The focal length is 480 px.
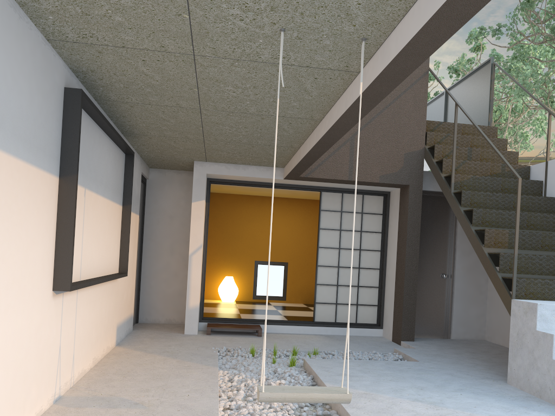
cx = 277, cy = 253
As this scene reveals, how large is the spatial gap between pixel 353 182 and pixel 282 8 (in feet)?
13.2

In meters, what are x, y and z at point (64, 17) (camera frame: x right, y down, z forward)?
(-1.06, -1.18, 2.39)

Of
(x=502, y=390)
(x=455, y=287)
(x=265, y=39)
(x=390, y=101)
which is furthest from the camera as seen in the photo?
(x=455, y=287)

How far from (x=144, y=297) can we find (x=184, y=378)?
306 centimetres

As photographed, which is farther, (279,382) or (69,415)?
(279,382)

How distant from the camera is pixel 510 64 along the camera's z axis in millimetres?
9436

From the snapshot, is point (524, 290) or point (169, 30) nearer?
point (169, 30)

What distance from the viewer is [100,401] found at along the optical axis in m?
3.25

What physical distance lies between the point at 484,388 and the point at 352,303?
2.93 meters

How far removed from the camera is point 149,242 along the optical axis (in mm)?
6758

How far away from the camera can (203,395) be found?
3499 millimetres

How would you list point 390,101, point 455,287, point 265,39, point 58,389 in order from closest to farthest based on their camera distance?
point 265,39, point 58,389, point 390,101, point 455,287

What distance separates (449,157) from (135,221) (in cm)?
393

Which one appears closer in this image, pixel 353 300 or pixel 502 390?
pixel 502 390

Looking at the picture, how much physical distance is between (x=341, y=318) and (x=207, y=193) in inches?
99.9

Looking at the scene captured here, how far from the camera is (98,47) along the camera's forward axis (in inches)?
108

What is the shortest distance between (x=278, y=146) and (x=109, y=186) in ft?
5.69

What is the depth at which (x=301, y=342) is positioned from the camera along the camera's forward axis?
19.3 ft

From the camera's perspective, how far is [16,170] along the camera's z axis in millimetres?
2373

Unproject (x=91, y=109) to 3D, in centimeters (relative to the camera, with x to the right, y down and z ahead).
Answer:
(-130, -101, 336)

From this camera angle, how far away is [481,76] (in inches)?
276

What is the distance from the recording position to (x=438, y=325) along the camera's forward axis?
6552mm

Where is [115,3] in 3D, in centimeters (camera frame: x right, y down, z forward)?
(-75, -116, 223)
